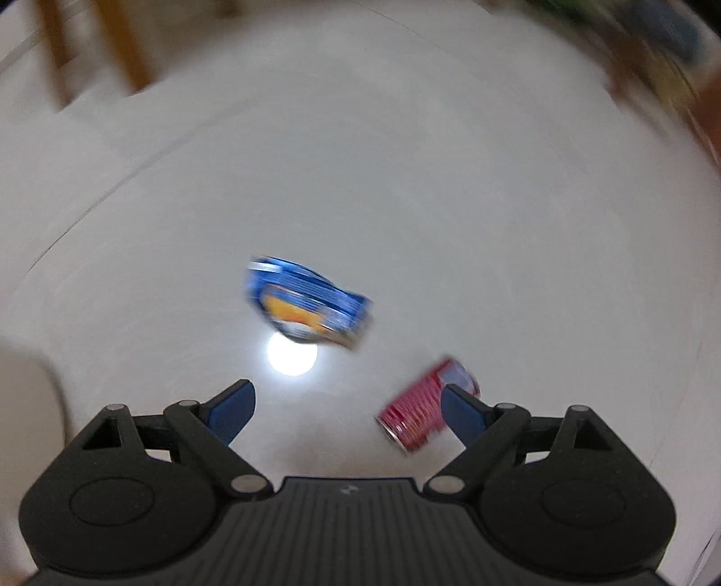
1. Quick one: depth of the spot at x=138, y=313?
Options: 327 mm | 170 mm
327 mm
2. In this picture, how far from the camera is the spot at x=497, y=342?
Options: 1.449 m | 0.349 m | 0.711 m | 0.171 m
0.349 m
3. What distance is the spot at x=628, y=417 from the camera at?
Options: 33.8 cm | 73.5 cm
33.8 cm
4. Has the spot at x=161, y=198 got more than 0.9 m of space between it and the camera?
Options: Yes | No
No
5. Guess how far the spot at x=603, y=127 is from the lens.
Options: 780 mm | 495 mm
495 mm
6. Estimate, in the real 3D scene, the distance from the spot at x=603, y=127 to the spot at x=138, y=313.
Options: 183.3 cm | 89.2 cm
89.2 cm
